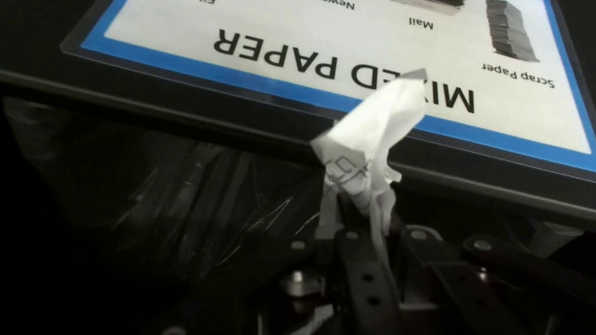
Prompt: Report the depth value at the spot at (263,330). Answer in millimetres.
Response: 114 mm.

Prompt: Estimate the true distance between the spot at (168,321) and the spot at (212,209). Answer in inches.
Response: 18.6 in.

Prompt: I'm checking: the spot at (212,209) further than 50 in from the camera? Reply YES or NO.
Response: NO.

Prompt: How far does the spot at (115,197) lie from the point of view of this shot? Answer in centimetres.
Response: 38.9 cm.

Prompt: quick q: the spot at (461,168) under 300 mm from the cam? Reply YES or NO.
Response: YES.

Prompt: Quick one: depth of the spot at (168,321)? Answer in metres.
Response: 0.087 m.

